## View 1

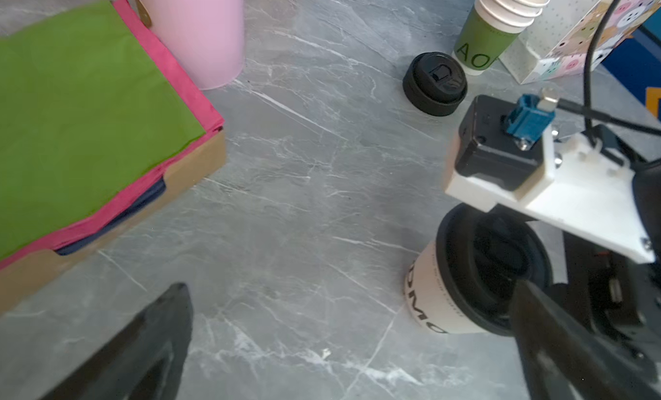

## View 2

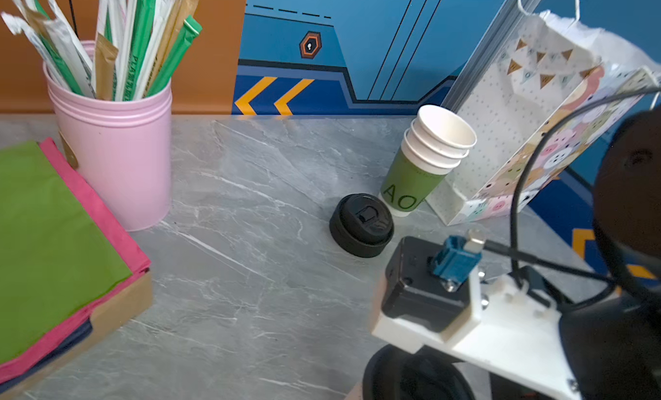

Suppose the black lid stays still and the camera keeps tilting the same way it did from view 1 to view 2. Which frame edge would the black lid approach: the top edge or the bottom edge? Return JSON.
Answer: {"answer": "the bottom edge"}
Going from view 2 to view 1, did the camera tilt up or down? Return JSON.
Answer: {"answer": "down"}
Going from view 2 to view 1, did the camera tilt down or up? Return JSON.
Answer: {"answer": "down"}
